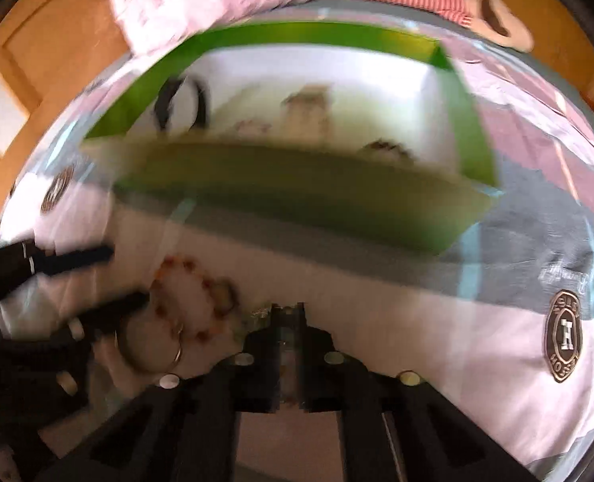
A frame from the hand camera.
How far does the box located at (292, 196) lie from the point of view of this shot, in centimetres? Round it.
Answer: It's 13 cm away.
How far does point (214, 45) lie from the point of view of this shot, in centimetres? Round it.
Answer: It's 21 cm away.
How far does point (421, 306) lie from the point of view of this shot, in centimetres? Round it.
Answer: It's 13 cm away.
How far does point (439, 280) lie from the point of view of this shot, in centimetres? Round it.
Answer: It's 13 cm away.
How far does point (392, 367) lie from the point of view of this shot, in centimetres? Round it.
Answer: It's 11 cm away.
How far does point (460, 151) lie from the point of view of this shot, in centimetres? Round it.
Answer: It's 12 cm away.
